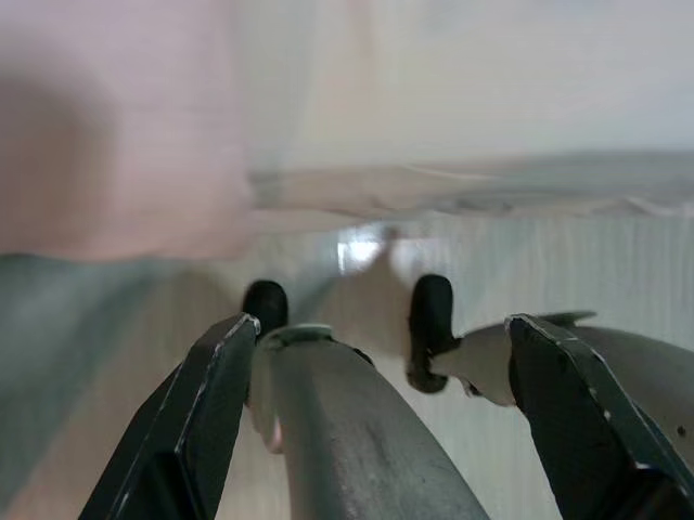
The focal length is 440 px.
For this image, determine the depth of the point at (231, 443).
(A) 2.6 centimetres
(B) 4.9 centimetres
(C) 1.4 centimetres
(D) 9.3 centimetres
(D) 9.3 centimetres
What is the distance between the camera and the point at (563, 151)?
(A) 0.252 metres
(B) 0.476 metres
(A) 0.252 metres
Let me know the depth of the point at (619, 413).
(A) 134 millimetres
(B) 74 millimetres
(B) 74 millimetres
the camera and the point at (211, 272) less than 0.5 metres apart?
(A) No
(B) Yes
(A) No
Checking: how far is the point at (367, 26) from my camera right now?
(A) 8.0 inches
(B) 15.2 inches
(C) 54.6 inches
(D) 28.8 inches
(A) 8.0 inches
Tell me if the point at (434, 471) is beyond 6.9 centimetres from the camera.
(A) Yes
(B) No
(A) Yes
